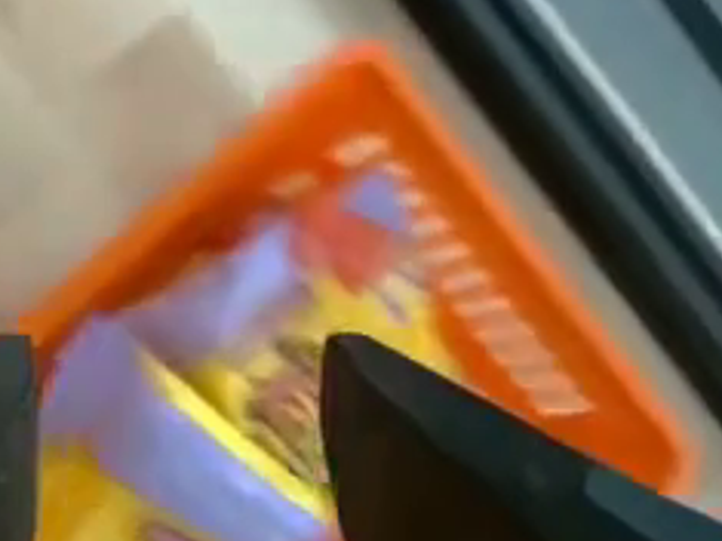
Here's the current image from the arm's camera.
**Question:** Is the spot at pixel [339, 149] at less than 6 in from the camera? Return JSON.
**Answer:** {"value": false}

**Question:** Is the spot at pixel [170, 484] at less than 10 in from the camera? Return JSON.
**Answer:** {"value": true}

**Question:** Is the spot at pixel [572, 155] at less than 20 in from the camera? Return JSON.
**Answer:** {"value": true}

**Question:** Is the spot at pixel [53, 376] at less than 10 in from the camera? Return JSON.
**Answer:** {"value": true}

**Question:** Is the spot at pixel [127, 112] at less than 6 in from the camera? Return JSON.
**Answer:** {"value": false}

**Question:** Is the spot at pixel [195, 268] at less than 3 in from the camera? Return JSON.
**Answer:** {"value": false}

